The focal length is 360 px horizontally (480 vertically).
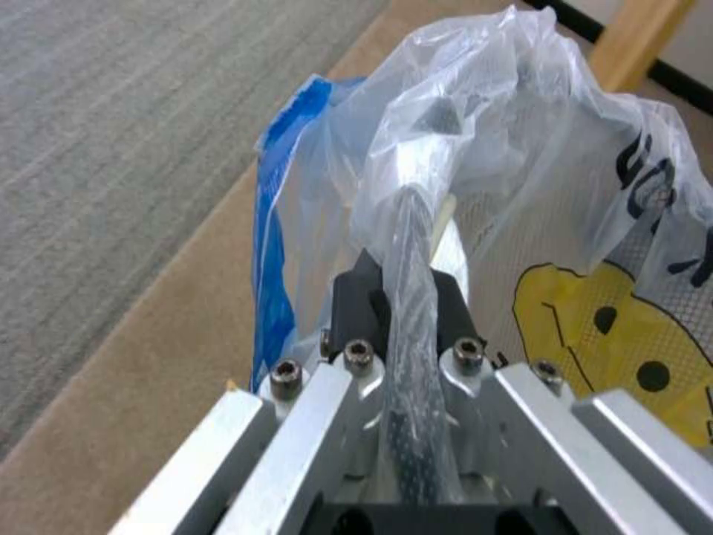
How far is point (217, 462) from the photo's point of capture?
0.07 metres

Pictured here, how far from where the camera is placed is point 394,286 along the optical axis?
0.360 feet

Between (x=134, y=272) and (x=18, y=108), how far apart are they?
32.1 cm

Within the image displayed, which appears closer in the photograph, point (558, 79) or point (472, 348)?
point (472, 348)

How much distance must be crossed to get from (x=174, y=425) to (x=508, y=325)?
0.40 m

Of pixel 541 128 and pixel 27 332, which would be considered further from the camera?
pixel 27 332

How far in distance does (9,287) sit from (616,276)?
653mm

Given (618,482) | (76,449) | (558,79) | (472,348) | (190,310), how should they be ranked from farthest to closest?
(190,310) → (76,449) → (558,79) → (472,348) → (618,482)

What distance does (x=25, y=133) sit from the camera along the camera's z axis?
1.852ft

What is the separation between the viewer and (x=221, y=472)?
68mm

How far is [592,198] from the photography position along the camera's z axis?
0.18 m

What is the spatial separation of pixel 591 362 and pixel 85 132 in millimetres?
734

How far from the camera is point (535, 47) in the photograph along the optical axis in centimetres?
15.2

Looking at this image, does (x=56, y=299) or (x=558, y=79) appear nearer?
(x=558, y=79)

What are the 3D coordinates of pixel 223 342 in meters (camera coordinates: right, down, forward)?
(-0.184, 0.073, 0.489)

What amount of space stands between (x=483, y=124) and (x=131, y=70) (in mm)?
753

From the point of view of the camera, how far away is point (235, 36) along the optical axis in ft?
2.56

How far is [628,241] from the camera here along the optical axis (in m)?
0.18

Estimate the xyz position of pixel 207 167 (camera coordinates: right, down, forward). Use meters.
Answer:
(-0.260, -0.132, 0.613)

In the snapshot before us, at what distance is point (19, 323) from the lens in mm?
446

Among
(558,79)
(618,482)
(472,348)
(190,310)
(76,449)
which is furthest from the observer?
(190,310)

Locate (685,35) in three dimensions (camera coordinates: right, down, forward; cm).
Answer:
(93.5, -50.9, 103.9)

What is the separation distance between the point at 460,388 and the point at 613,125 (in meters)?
0.14
